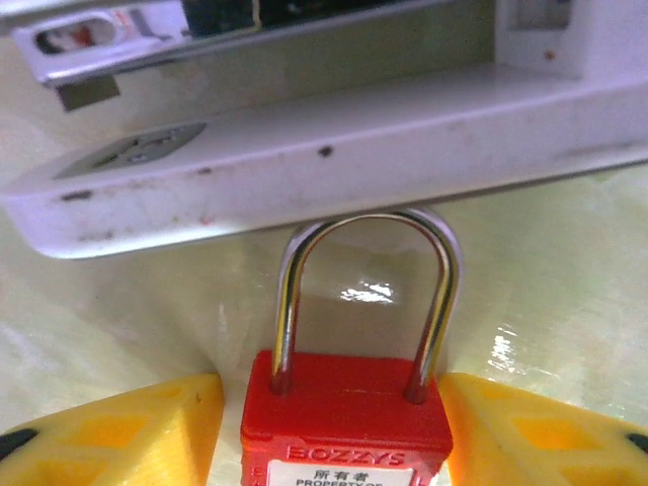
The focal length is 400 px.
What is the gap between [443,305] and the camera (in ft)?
0.233

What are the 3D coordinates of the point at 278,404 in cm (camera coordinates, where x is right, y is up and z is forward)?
(-0.8, -3.0, 7.4)

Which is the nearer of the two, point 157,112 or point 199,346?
point 157,112

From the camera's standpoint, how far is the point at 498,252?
0.248ft

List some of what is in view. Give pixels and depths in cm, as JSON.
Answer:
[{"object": "shackle", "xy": [363, 294], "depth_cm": 8.0}, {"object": "red padlock", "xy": [347, 421], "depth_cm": 7.3}]

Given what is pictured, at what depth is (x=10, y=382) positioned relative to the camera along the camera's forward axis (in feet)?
0.298

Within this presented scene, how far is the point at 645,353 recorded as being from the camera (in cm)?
8.8

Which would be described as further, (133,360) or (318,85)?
(133,360)

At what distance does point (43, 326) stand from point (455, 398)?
0.088m

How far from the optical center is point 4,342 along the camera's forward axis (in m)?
0.085

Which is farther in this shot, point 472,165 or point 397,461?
point 397,461

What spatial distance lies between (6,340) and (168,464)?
49 mm

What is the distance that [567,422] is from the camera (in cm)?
6.9

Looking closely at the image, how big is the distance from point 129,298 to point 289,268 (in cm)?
3.6

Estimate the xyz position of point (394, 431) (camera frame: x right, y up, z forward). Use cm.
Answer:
(1.3, -3.4, 7.2)

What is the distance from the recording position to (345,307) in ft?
0.267

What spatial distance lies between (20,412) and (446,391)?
101mm

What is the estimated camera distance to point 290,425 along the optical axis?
7.1cm
